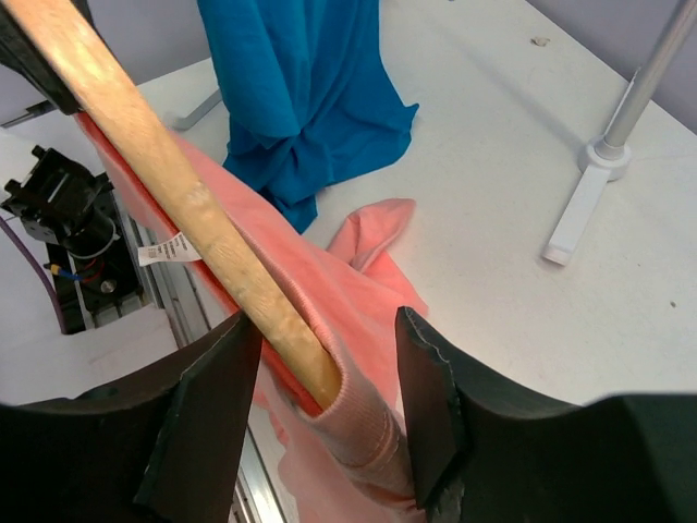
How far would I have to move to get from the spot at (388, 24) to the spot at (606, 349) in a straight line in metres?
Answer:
0.628 meters
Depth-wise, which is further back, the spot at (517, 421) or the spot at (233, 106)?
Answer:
The spot at (233, 106)
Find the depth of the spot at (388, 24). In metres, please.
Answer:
0.747 meters
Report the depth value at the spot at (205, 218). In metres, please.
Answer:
0.124 meters
